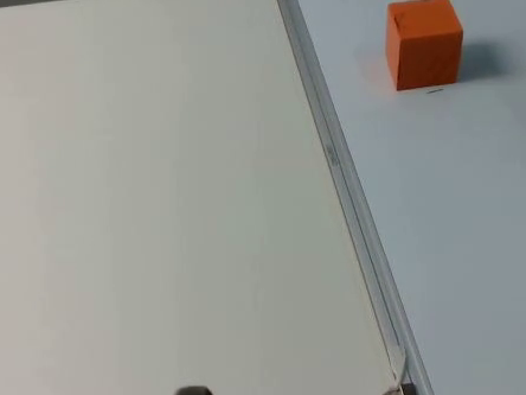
If a hook dragged the whiteboard at pixel (x=491, y=174) horizontally until it lined up with the picture's centre, would it move right or left?
left
Which border of the image, right or left, is nearer to the whiteboard at pixel (x=491, y=174)?
right
